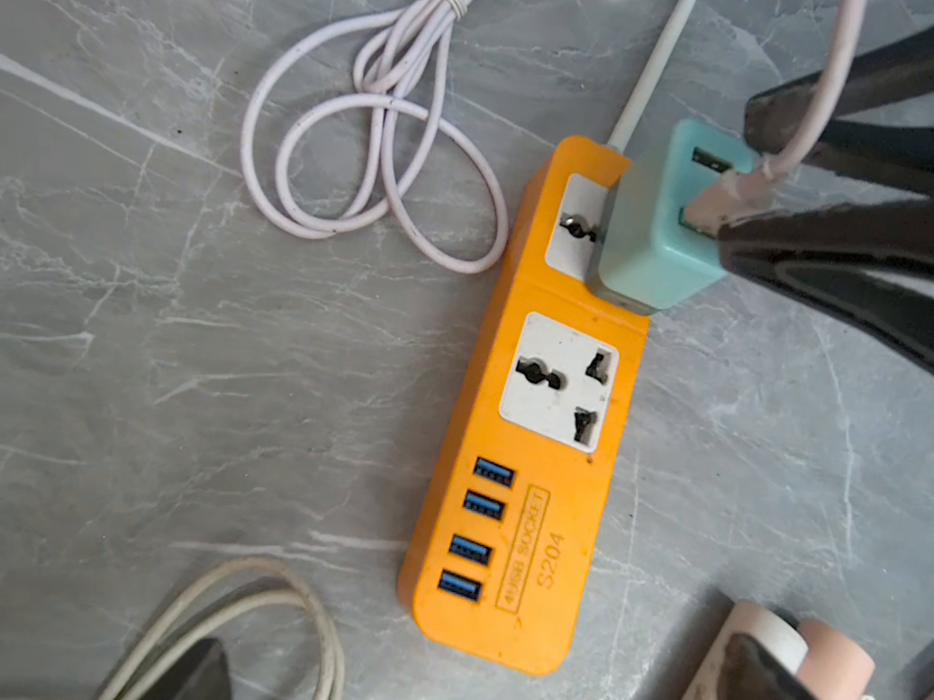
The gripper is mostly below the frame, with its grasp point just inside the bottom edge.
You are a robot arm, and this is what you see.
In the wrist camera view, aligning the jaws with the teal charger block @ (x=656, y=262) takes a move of 50 mm right and 26 mm up.
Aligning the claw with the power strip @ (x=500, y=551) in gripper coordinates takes 6 mm right and 47 mm down.
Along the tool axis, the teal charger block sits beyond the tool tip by 96 mm.
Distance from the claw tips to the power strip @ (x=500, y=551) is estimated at 82 mm.
